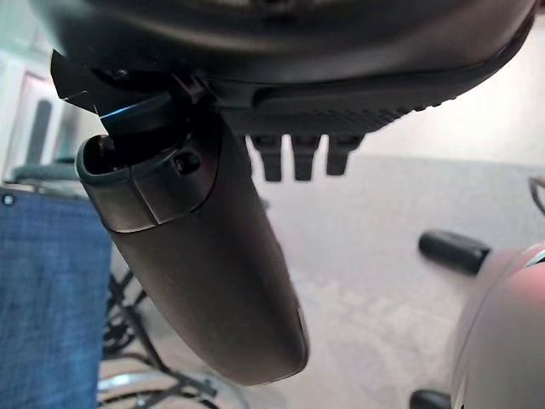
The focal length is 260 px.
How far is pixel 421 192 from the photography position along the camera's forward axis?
61.3cm

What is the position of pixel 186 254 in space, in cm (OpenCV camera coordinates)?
(-2.2, 1.1, 6.8)

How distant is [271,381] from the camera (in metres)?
0.094

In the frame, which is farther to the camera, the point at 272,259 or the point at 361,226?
the point at 361,226

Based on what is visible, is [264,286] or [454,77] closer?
[454,77]

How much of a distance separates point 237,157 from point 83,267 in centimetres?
51.9

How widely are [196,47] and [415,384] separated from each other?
78.8cm

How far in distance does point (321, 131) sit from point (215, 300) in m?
0.062

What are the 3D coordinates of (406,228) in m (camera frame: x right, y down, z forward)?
(0.332, 0.038, 0.624)

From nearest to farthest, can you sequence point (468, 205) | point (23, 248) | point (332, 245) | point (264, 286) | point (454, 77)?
point (454, 77) → point (264, 286) → point (23, 248) → point (468, 205) → point (332, 245)

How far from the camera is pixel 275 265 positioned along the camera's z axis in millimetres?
84

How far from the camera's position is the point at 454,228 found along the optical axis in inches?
22.84

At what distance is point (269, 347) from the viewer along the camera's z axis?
0.088 metres

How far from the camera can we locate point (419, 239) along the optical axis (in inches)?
24.01

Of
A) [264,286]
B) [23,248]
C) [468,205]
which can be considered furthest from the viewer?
[468,205]

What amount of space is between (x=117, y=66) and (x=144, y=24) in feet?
0.041

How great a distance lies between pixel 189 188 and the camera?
0.062 m

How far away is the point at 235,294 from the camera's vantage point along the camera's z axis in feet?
0.250

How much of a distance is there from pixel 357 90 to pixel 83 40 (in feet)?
0.182

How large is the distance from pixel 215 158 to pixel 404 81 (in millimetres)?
46

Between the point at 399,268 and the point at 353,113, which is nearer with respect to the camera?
the point at 353,113

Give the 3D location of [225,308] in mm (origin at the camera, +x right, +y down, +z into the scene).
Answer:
(-14, 29, 77)

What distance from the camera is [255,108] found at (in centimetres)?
6.8
